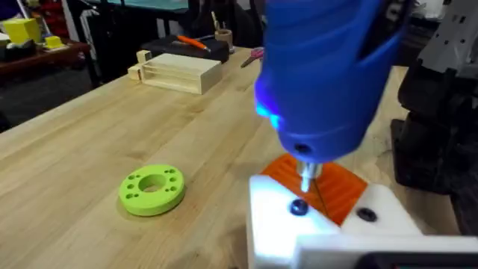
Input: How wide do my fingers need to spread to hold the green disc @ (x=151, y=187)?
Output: 8.5 centimeters.
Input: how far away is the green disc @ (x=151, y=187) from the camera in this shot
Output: 39.7 centimeters.
